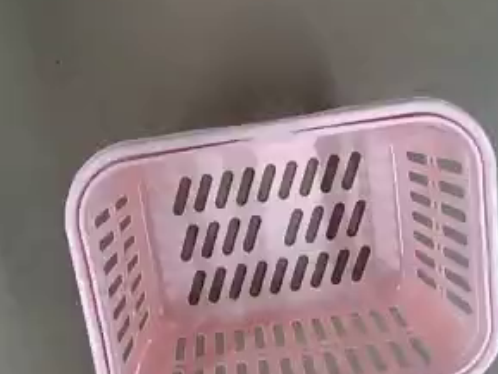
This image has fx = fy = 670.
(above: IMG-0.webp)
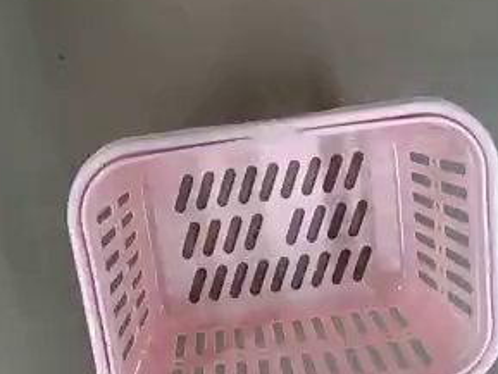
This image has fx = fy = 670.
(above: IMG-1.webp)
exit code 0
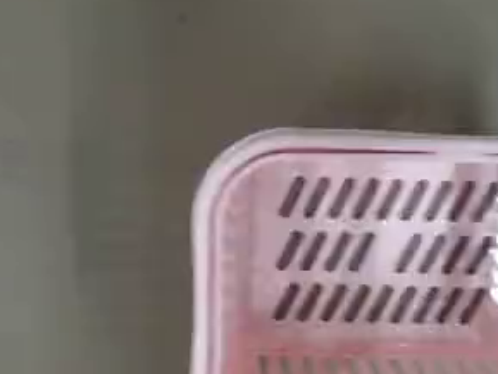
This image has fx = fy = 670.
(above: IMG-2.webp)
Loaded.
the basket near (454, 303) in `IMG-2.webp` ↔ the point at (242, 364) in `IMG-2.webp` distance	17.5 cm
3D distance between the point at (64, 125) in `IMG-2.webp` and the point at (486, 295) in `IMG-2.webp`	34.7 cm
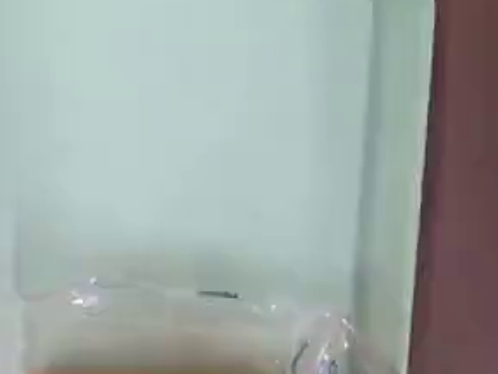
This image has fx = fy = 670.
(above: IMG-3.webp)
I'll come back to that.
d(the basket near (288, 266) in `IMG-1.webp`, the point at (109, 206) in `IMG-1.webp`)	18.2 cm
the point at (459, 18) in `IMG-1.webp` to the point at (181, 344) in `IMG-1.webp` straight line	35.1 cm
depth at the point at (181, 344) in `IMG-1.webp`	55.2 cm
